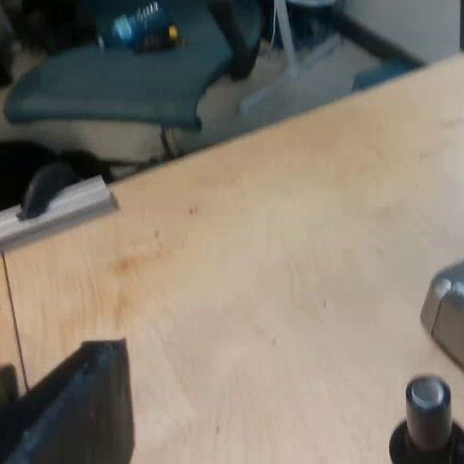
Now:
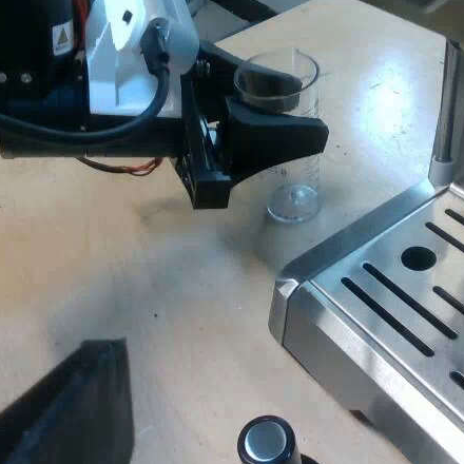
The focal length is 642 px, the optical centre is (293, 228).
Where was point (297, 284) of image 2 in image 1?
[450, 285]
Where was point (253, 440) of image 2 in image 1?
[417, 390]
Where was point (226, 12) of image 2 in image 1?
[361, 49]
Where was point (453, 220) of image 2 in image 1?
out of view
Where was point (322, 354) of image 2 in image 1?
out of view
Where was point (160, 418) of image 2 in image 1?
[329, 379]
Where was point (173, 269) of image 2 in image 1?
[338, 269]
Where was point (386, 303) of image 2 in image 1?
out of view
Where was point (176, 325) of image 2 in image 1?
[341, 312]
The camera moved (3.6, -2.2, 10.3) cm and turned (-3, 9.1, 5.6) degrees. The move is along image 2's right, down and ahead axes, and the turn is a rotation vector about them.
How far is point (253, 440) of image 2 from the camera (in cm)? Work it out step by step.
Match in image 1: (417, 390)
Lens distortion: small
Corrected for the turn = (417, 390) rotated by (3, -9.1, -5.6) degrees = (326, 344)
Shift in y = 344 - 440 = -96 px
Pixels from centre = 344 - 228 = 116 px
Depth = (focal length * move down - pixels from centre * move ahead) / shift = (642 * (-2.2) - 116 * 10.3) / (-96) = (-1412.4 - 1194.8) / (-96) = -2607.2 / (-96) = 27.2 cm
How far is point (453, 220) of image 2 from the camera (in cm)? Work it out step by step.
Match in image 1: out of view, so can't triangulate
Depth by eye ~ 37.3 cm
